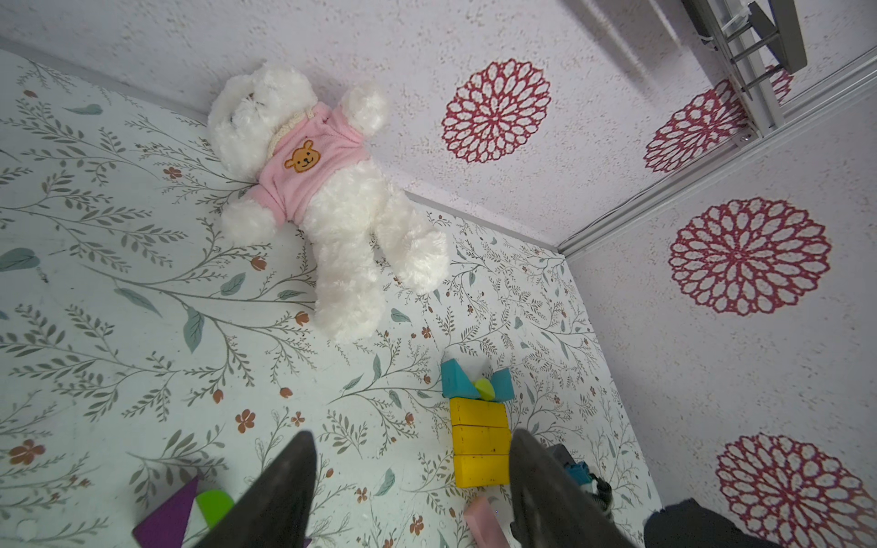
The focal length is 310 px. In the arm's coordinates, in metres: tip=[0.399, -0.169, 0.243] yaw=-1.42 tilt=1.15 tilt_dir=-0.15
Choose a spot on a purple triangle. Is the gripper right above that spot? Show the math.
Purple triangle: at (156, 524)
Spot straight below the gripper: (263, 476)
Error right in the image ≈ -0.063 m
Error up in the image ≈ -0.028 m
Image right, in the arm's axes = (cos(yaw), sin(yaw)) = (cos(-1.42), sin(-1.42)) = (0.150, -0.989)
Image up, in the arm's axes = (-sin(yaw), cos(yaw)) = (0.989, 0.150)
Move = error right × image right + error up × image up = -0.063 × (0.150, -0.989) + (-0.028) × (0.989, 0.150) = (-0.037, 0.058) m
Goal = tip + move = (0.399, -0.169) + (-0.037, 0.058) = (0.362, -0.111) m
Length of the move = √((-0.037)² + 0.058²) = 0.069 m
Lined up (within 0.02 m)? 0.069 ≥ 0.02, so no
